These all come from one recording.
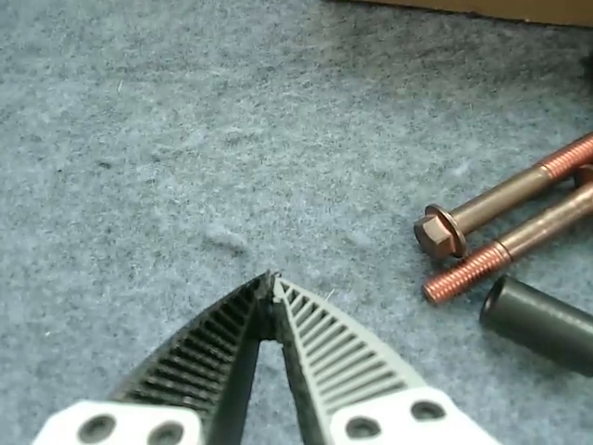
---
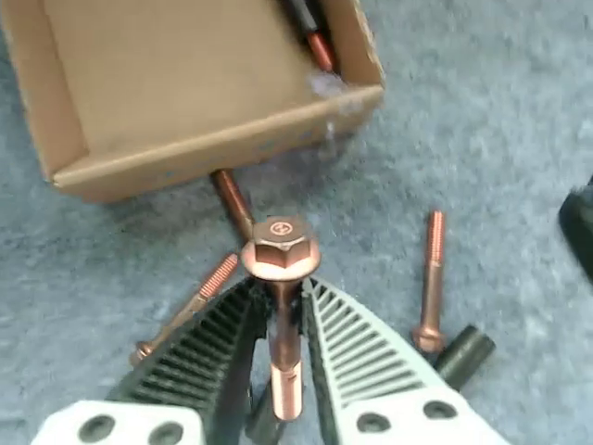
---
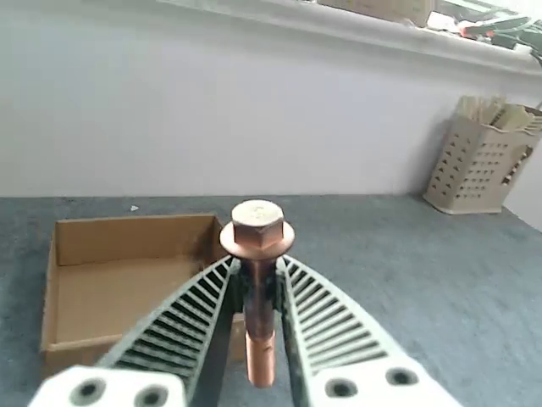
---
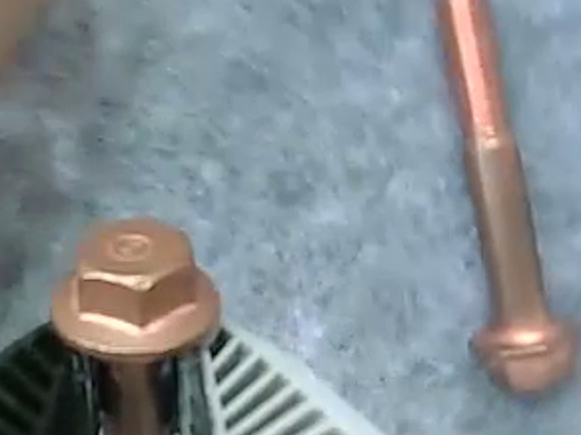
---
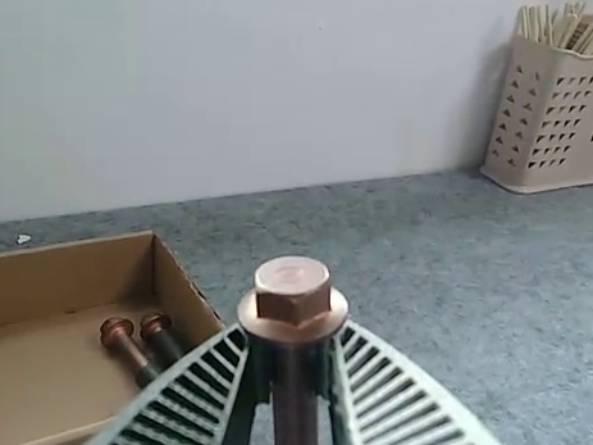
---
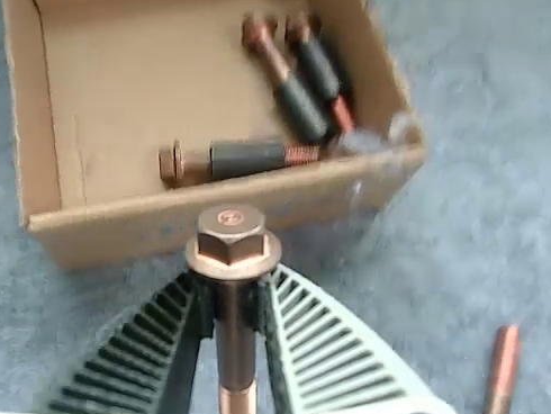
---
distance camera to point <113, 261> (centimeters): 21.7
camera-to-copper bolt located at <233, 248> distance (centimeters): 10.8
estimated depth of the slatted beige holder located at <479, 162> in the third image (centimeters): 60.7
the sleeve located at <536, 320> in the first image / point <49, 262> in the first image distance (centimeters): 18.1
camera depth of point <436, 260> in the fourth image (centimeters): 18.3
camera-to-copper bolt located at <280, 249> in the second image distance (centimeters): 11.1
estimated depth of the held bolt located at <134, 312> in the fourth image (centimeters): 11.1
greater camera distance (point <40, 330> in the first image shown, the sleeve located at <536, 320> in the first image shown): point <40, 330> in the first image shown
